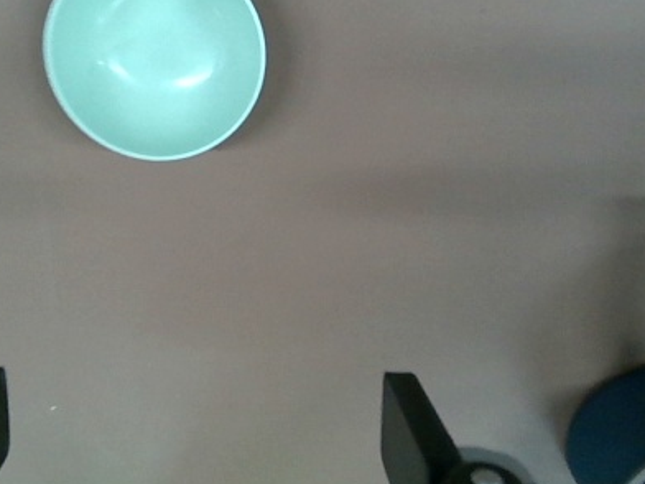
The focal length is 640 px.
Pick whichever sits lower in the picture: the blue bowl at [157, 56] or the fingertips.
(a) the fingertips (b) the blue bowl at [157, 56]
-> a
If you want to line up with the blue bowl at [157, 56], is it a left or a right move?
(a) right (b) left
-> b
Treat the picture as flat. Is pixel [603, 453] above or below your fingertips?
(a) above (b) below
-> b
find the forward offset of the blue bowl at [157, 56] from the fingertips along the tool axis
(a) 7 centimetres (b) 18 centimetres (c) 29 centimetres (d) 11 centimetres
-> c
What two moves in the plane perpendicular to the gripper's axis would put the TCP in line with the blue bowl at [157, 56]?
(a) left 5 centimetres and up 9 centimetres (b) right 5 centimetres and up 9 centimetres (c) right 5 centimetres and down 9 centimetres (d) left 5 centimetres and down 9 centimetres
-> a
